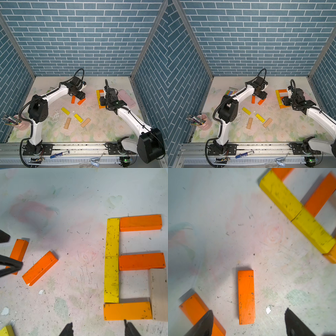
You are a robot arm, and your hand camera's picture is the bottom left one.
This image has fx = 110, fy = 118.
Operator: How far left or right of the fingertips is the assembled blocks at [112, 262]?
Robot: Right: 0.034 m
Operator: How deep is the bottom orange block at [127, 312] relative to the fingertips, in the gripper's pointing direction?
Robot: 0.091 m
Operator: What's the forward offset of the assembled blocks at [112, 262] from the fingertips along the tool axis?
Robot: 0.157 m
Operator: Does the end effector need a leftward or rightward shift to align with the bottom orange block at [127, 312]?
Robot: Right
